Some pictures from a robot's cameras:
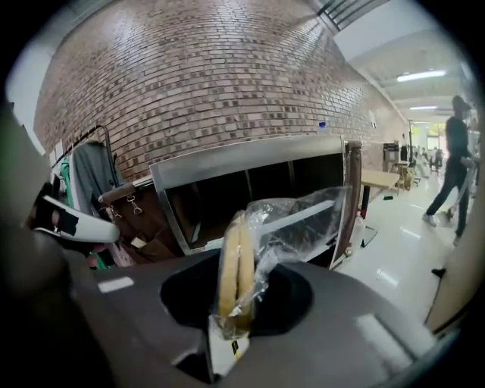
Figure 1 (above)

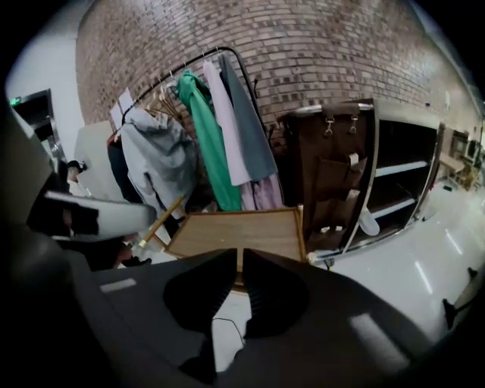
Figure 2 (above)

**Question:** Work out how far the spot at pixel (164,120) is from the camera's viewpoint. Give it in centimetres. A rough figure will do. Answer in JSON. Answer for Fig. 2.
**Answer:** {"estimate_cm": 65}

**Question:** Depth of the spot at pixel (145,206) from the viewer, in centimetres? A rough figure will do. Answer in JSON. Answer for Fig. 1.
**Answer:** {"estimate_cm": 30}

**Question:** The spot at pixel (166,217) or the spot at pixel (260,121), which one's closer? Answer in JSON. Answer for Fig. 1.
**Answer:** {"estimate": "spot at pixel (166,217)"}

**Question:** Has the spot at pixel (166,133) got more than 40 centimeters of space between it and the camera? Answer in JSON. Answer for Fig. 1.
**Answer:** {"estimate": true}

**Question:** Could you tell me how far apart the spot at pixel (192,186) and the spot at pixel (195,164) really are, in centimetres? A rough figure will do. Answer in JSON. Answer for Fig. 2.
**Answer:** {"estimate_cm": 20}

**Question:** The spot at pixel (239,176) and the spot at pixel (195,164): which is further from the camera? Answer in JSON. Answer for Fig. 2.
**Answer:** {"estimate": "spot at pixel (195,164)"}

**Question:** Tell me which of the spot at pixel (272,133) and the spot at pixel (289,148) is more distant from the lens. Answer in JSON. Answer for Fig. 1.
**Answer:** {"estimate": "spot at pixel (272,133)"}

